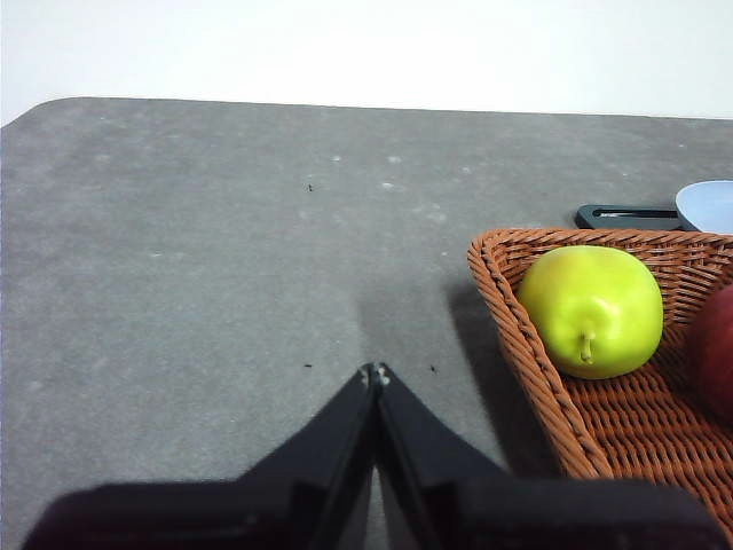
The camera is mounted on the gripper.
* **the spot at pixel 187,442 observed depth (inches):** 10.1
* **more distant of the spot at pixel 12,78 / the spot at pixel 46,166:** spot at pixel 12,78
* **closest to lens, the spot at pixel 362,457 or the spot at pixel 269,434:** spot at pixel 362,457
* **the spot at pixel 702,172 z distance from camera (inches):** 24.3
